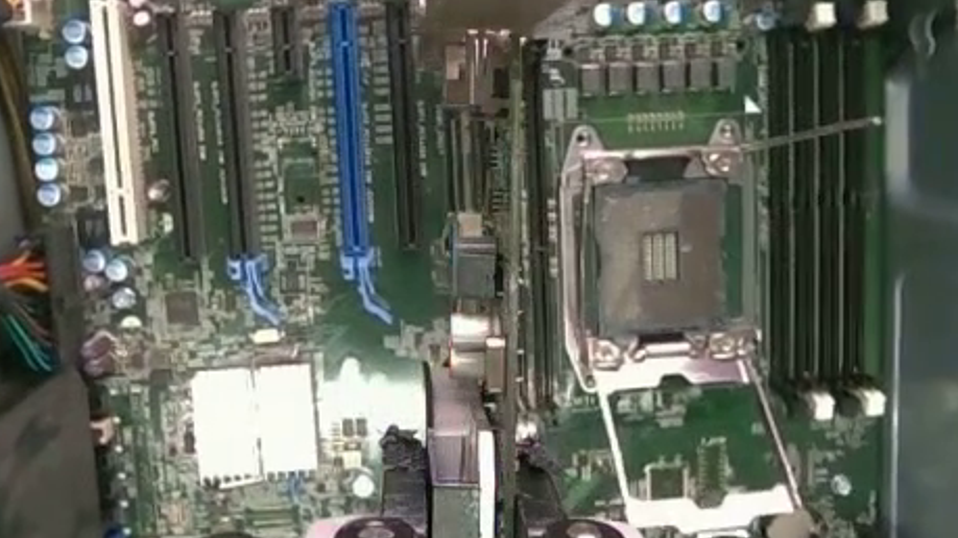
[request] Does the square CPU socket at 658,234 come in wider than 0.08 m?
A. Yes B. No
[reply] B
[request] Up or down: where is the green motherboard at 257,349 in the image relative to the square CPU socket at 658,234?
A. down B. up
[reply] A
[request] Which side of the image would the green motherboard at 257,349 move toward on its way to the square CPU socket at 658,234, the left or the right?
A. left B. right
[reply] B
